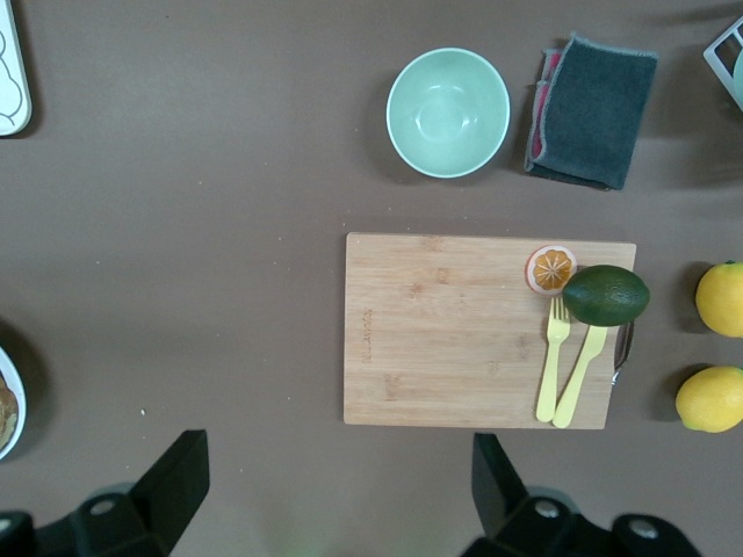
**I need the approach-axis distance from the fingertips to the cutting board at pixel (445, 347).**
14.4 in

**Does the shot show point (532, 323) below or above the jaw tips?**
above

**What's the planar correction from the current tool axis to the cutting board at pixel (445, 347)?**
3.9 in to the right; 2.5 in down

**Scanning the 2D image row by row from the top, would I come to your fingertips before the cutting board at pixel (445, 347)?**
no

